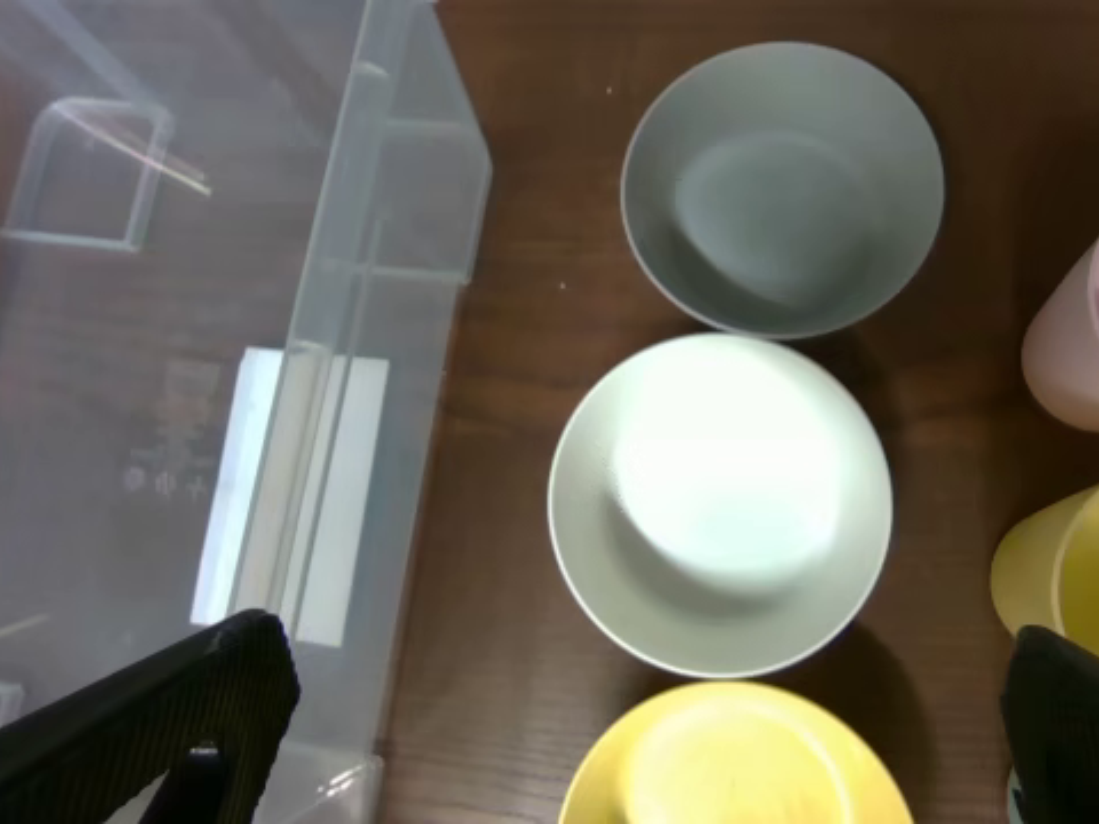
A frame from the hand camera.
Suppose the white bowl at pixel <722, 484> and a cup placed at the exact middle of the image trade positions. Which way does the cup travel, left or right? right
Suppose the robot wants the white bowl at pixel <722, 484> dead centre in its view. Should it rotate the camera right or left? right
